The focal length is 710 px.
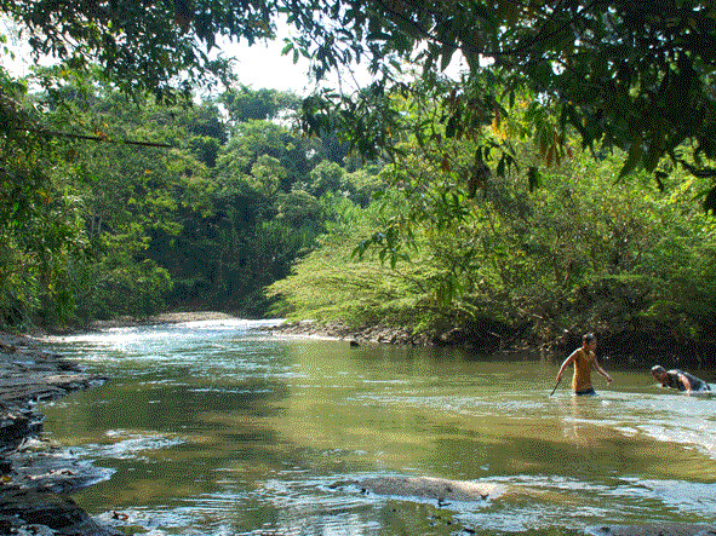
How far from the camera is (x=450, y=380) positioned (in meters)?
13.5

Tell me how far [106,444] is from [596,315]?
1234 cm

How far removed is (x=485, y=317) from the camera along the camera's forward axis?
840 inches

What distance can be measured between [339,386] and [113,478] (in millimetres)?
6901

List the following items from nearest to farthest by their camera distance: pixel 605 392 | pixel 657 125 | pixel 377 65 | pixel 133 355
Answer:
pixel 657 125
pixel 377 65
pixel 605 392
pixel 133 355

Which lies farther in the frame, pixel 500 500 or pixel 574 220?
pixel 574 220

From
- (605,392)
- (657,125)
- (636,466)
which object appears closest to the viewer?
(657,125)

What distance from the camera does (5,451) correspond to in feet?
21.3

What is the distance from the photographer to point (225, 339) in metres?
25.6

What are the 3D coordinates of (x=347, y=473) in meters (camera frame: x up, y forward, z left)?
(-1.80, 6.22, 0.09)

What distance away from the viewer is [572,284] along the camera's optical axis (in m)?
17.4

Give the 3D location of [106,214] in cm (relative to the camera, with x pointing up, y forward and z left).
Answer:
(277, 3702, 1307)

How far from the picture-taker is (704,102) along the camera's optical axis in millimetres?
2999

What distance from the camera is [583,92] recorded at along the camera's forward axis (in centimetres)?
309

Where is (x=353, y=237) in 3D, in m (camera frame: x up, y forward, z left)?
(1.00, 23.35, 0.16)

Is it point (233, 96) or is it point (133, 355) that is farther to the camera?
point (233, 96)

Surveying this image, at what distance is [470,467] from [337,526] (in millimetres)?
2117

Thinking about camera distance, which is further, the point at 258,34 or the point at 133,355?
the point at 133,355

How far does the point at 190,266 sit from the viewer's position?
5184cm

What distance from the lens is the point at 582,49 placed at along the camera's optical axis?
134 inches

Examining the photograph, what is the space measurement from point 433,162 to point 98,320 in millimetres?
33619

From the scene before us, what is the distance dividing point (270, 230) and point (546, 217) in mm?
34939

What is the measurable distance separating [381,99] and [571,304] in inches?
540
